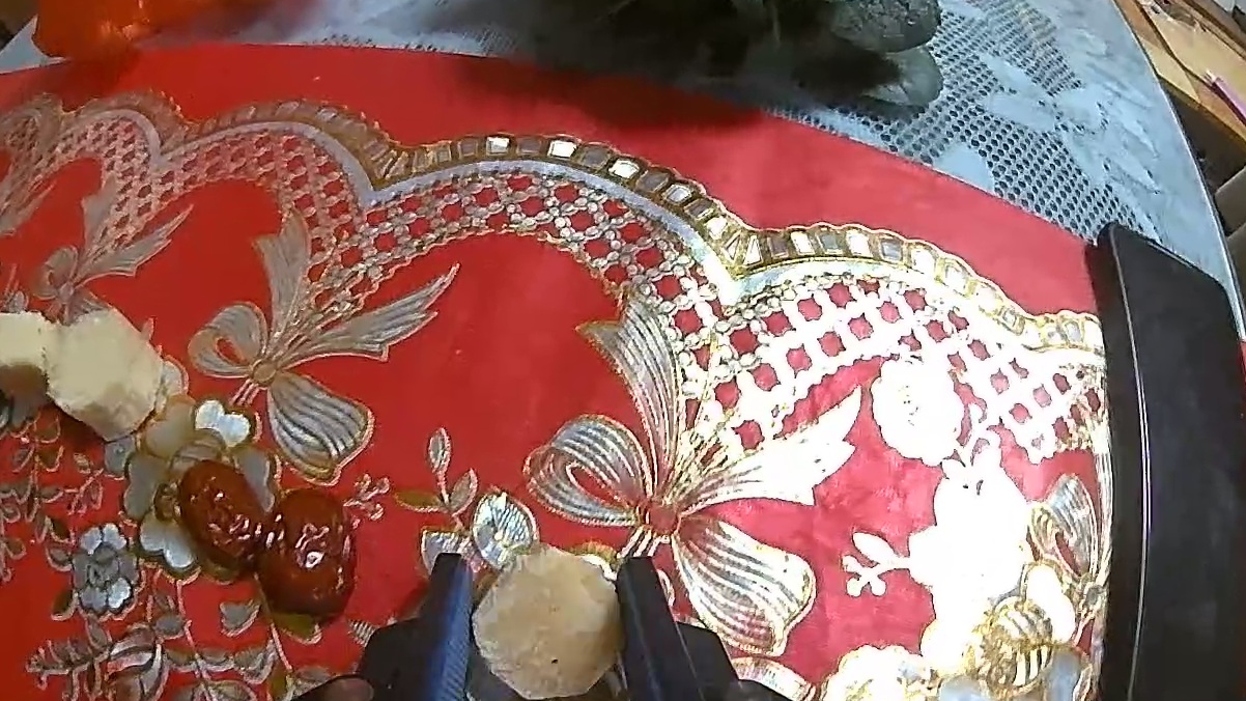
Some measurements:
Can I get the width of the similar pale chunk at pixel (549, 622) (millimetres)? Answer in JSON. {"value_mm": 27}
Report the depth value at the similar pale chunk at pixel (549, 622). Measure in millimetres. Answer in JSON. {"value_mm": 111}
